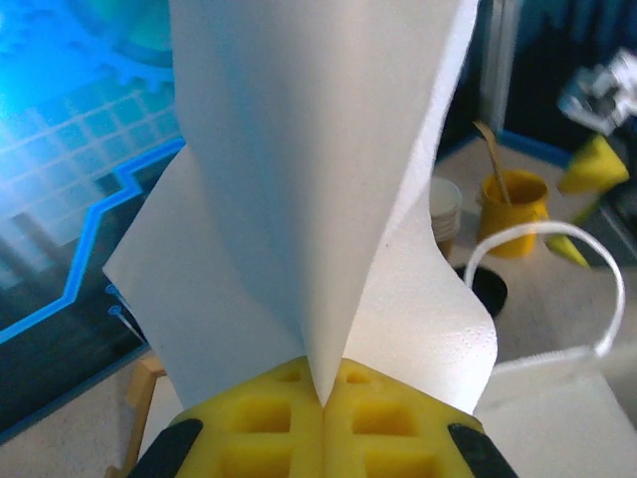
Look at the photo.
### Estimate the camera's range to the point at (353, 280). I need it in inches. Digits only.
3.5

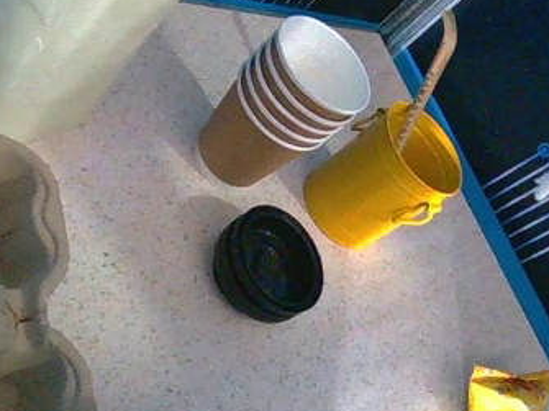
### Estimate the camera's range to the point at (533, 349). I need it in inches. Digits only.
28.5

